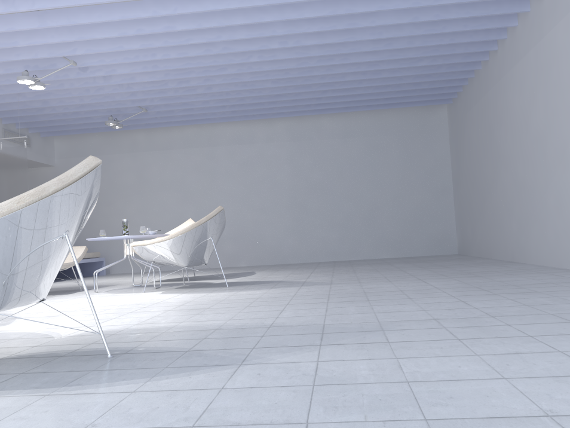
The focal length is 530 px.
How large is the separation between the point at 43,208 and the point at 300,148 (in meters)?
7.58

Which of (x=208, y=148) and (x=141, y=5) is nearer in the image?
(x=141, y=5)

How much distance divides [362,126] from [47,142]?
18.3ft

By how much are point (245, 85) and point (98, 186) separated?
208 inches

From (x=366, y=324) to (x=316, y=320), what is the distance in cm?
30

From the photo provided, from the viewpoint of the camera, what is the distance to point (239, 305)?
3401 mm

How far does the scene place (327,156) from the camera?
361 inches

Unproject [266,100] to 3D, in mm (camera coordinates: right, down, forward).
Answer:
(-267, -1671, 7791)

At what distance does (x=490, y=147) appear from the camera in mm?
6630

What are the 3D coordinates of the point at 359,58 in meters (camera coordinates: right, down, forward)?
(0.89, -1.84, 6.27)

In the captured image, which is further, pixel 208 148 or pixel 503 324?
pixel 208 148

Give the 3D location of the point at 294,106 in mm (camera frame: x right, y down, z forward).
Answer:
(148, -1709, 8453)

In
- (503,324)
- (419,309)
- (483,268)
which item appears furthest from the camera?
(483,268)

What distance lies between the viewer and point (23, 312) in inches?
147

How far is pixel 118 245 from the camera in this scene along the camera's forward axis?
9.48 meters

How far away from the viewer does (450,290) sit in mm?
3505

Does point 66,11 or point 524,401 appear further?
point 66,11

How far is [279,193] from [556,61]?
5.35 meters

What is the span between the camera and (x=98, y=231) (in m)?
9.53

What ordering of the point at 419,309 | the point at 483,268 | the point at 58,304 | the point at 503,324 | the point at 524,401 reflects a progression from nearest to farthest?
1. the point at 524,401
2. the point at 503,324
3. the point at 419,309
4. the point at 58,304
5. the point at 483,268

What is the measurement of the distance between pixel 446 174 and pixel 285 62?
3933 millimetres

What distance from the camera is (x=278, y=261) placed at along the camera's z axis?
361 inches

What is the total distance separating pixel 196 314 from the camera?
10.0 ft
